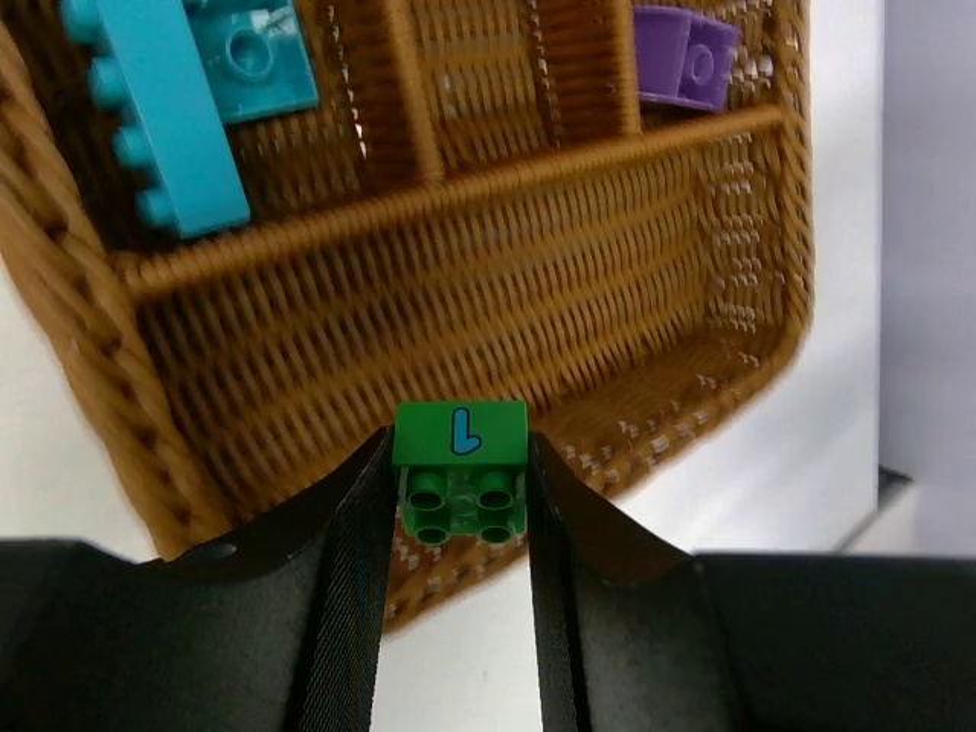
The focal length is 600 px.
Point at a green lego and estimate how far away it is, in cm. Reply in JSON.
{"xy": [459, 450], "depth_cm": 13.3}
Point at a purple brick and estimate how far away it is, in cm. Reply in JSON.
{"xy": [687, 49], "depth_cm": 23.3}
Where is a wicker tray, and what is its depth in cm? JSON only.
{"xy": [473, 229], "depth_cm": 24.0}
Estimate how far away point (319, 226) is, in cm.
15.6
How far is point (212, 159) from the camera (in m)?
0.157
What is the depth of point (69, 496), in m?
0.188
